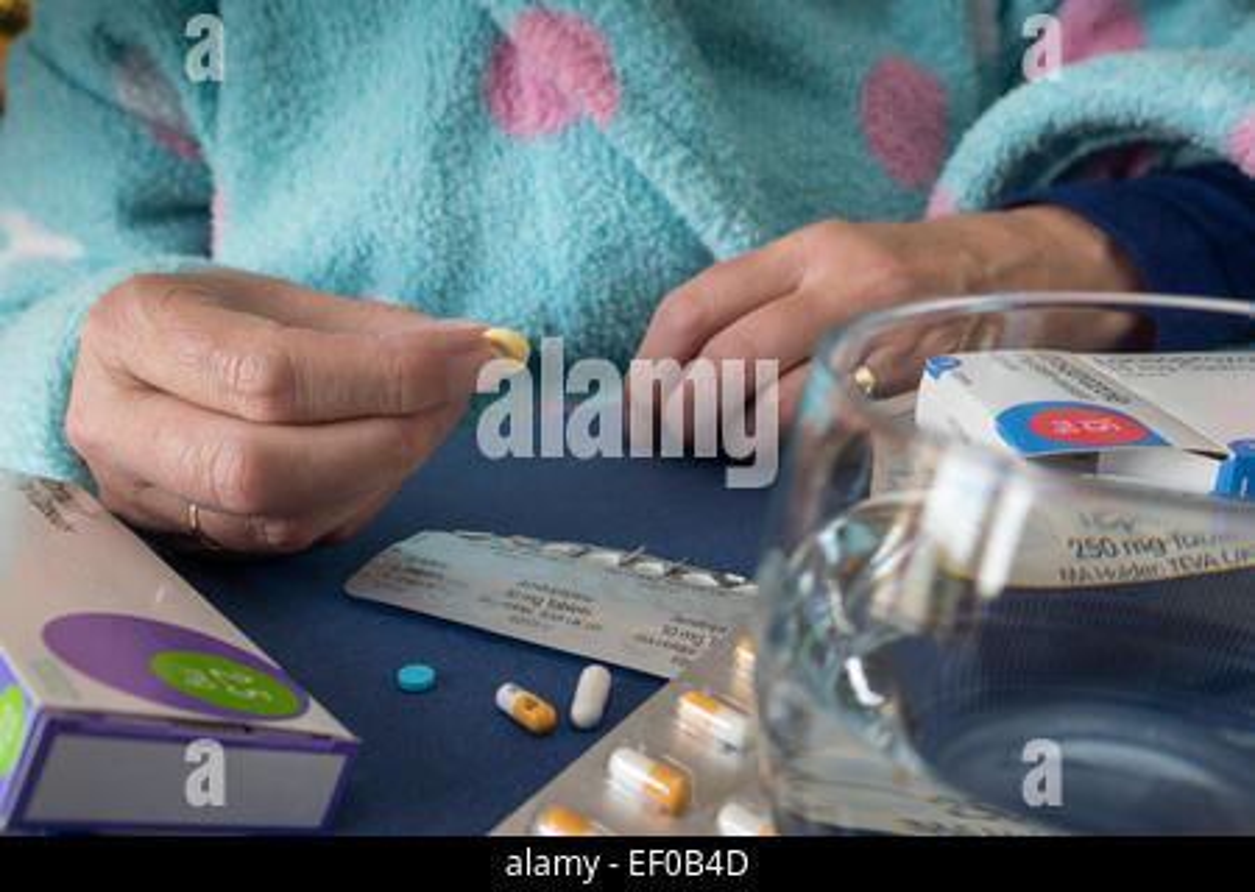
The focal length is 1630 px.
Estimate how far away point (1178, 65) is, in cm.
47.8
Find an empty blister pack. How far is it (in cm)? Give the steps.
Pixel: (561, 595)
Opposite edges: (363, 567), (743, 620)
Span in pixels = sqrt((743 - 363)^2 + (620 - 567)^2) = 384 px
Real span ≈ 8.5 cm
Distance from the camera = focal length * real span / span in pixels = 1630 * 8.5 / 384 = 36.1 cm
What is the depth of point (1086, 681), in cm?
30.3
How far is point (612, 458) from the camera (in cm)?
45.6
